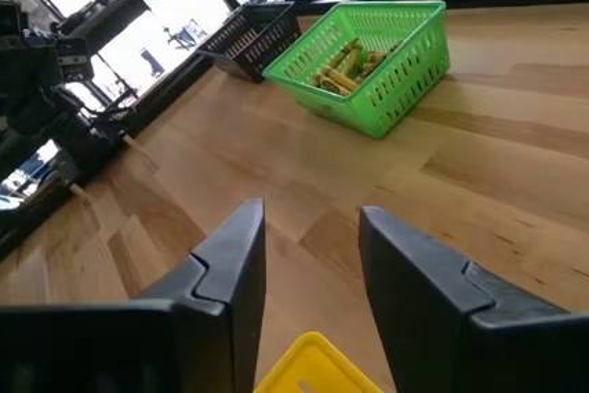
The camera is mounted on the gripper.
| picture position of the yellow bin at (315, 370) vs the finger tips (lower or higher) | Lower. |
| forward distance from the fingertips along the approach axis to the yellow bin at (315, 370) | 0.044 m. |
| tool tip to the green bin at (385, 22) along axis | 0.323 m. |
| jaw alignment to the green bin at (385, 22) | 0.083 m right, then 0.018 m up. |
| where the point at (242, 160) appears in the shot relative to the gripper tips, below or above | Above. |
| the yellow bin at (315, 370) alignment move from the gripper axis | 0.003 m right, then 0.096 m down. |
